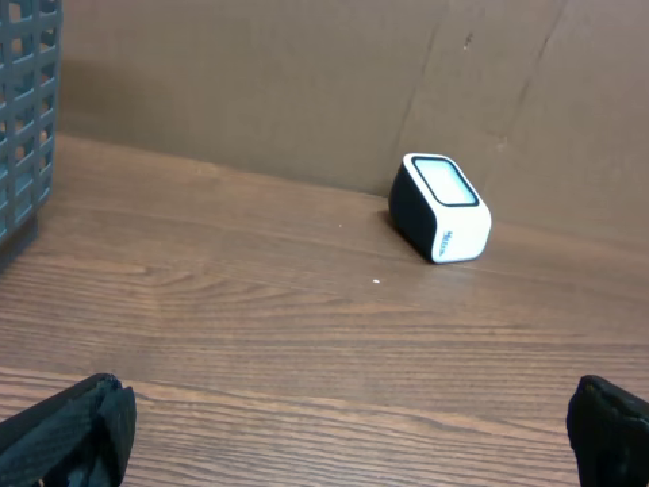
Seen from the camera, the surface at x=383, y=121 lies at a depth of 593 millimeters.
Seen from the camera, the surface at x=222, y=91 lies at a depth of 570 millimeters.
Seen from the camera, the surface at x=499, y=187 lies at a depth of 649 millimeters.
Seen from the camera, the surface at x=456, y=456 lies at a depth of 290 millimeters.
